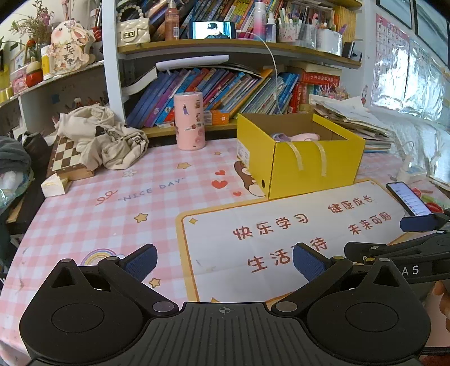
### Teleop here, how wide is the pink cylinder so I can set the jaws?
around 8.4cm

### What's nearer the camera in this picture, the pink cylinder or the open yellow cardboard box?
the open yellow cardboard box

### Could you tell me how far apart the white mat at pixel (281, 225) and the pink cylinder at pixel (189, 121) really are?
around 37.9cm

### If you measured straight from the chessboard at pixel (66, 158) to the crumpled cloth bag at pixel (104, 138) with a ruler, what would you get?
around 12.8cm

